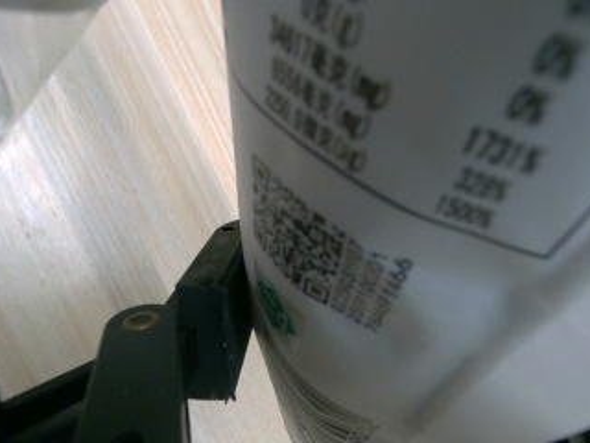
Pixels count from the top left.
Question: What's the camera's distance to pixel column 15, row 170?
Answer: 134 millimeters.

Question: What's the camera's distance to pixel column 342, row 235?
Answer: 54 millimeters.

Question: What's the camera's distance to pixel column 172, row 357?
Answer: 64 millimeters.

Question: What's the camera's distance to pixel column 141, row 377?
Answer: 60 millimeters.

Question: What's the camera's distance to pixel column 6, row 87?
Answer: 141 millimeters.

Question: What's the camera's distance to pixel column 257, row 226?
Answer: 66 millimeters.

